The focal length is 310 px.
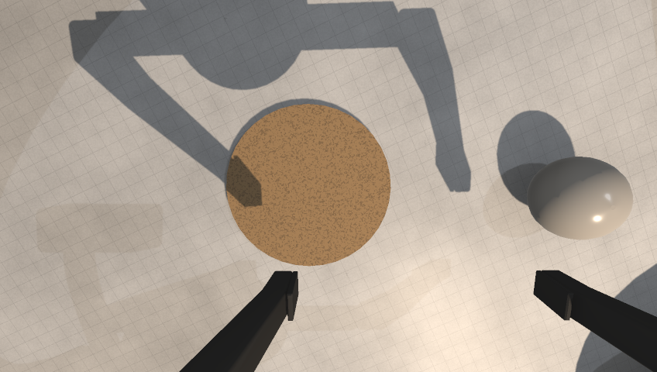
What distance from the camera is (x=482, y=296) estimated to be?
0.194m

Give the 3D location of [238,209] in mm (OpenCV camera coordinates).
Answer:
(-52, 13, 179)

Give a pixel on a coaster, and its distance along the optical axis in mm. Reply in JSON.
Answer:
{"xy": [308, 184], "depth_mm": 177}

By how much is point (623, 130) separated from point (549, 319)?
0.121m

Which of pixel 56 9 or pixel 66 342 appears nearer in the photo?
pixel 56 9

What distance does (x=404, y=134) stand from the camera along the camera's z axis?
0.582 feet

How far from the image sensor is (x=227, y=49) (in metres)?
0.169

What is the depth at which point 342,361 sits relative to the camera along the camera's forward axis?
0.201 metres

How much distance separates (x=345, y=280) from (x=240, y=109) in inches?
4.64

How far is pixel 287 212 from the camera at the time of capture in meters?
0.180

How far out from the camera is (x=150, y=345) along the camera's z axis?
19.7 centimetres

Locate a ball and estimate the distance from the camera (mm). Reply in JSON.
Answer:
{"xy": [579, 198], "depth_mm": 145}

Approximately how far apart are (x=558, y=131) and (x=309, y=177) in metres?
0.144

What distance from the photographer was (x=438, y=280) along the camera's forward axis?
19.2 cm

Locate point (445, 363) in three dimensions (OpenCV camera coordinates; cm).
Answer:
(7.5, 11.4, 20.2)

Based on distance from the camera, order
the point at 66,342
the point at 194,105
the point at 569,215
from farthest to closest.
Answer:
the point at 66,342
the point at 194,105
the point at 569,215

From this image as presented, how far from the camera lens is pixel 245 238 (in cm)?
18.6

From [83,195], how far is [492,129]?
9.33 inches
